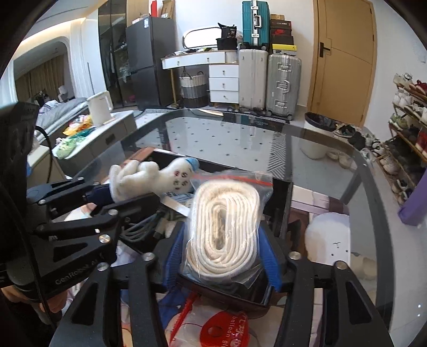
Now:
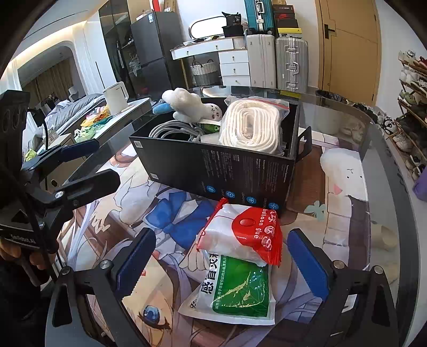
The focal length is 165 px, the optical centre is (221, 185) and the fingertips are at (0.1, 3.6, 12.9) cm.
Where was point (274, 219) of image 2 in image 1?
[242, 329]
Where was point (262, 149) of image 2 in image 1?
[235, 270]
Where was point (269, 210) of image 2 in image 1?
[239, 318]
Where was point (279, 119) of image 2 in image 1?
[259, 210]
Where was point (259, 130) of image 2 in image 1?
[231, 238]
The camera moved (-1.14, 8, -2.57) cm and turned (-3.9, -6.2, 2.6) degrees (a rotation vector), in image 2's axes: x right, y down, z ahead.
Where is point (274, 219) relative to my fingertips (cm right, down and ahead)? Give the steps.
Match in image 1: (242, 329)
Lens distortion: too large to triangulate
Depth ≈ 12.3 cm
Right of the camera ≈ 4.2 cm
Down from the camera ≈ 2.7 cm
Offset = (right, down, depth) - fingertips = (4.2, 2.7, 12.3) - (0.1, 3.6, 12.9) = (4.1, -0.9, -0.6) cm
Between the fingers? maybe
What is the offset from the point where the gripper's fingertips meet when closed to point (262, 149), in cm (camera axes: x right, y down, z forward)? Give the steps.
Match in image 1: (235, 270)
Lens distortion: too large to triangulate
Depth ≈ 12.8 cm
Right of the camera ≈ 3.3 cm
Down from the camera ≈ -2.9 cm
Offset = (right, down, depth) - fingertips = (3.3, -2.9, 12.8) - (0.1, 3.6, 12.9) = (3.2, -6.5, -0.1) cm
Between the fingers? no
